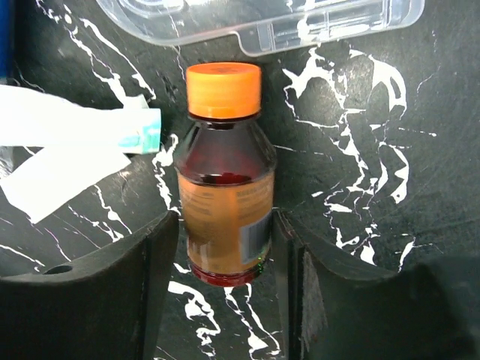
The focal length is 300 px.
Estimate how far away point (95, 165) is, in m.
0.15
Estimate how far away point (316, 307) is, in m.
0.07
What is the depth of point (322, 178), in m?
0.16
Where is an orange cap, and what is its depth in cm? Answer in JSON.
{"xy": [222, 89], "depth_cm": 10.5}
